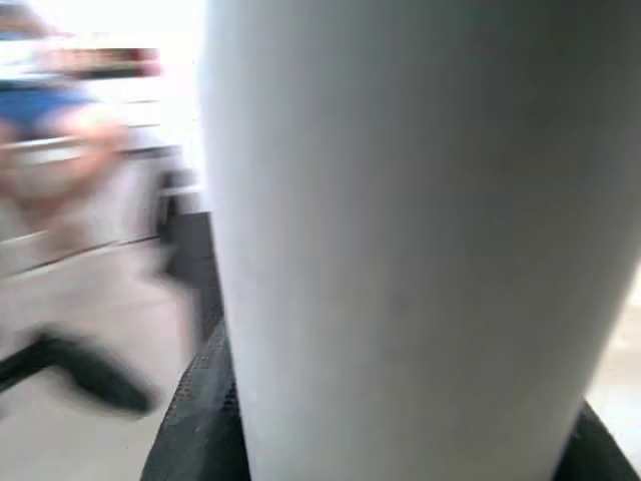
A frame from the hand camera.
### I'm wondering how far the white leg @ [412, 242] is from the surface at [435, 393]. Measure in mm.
Approx. 21mm

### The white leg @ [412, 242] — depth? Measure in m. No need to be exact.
Approx. 0.05m

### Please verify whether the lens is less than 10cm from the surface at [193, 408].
Yes

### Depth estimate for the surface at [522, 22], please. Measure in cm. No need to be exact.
Approx. 4cm

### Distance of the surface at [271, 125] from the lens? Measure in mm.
Approx. 48mm

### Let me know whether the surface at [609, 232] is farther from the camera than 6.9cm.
No

